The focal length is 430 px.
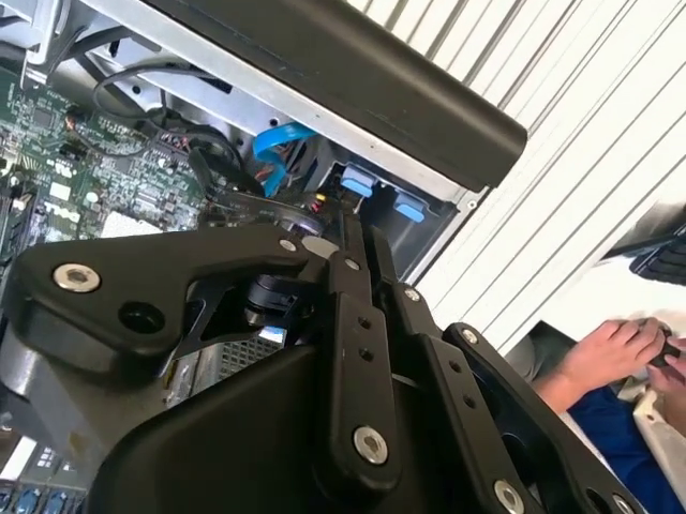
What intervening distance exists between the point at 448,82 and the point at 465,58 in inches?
6.97

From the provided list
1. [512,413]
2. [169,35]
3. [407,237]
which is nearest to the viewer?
[512,413]

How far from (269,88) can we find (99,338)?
0.137 metres

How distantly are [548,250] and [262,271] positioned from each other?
41.9 centimetres

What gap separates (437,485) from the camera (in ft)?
0.237

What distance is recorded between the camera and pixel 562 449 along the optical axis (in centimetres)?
8.7

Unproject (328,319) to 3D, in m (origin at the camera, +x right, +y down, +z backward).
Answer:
(-0.003, 0.014, -0.094)

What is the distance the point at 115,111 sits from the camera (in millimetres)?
318

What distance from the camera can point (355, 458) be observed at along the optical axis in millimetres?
62

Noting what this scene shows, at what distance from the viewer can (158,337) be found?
6.8 centimetres

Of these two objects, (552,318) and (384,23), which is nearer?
(384,23)

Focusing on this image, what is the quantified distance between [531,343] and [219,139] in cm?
77.9

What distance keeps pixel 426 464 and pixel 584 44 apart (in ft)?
1.235

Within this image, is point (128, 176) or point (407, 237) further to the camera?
point (128, 176)

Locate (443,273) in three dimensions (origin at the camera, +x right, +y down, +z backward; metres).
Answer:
(0.107, 0.019, -0.448)

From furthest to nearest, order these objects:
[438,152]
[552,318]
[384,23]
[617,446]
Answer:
[617,446] → [552,318] → [384,23] → [438,152]

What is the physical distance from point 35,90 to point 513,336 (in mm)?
532

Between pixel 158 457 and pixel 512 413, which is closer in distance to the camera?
pixel 158 457

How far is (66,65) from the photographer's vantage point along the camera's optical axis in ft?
0.997

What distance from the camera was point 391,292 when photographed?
0.416 ft

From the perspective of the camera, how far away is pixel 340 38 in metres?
0.166

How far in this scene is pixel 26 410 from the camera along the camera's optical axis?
7.0cm

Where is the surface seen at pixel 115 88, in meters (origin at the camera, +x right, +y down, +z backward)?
(-0.167, -0.123, -0.310)
